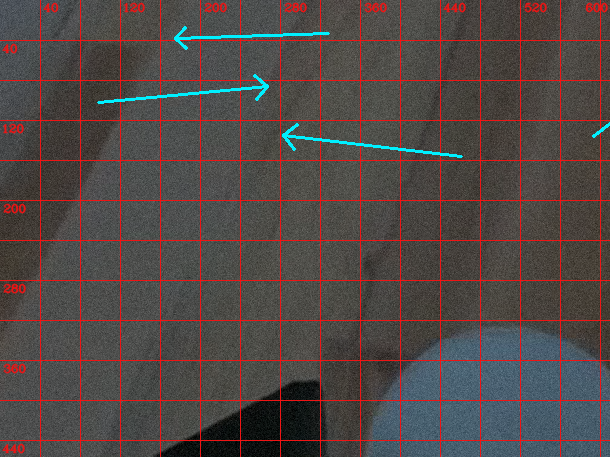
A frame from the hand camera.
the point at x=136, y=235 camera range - 10 in
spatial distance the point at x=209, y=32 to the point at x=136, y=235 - 3 in
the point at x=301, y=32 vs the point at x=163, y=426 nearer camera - the point at x=163, y=426
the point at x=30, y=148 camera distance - 11 in
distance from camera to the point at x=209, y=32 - 11 in
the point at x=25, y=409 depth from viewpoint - 9 in
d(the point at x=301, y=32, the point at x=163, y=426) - 5 in
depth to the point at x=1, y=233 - 11 in
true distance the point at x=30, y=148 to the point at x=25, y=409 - 4 in
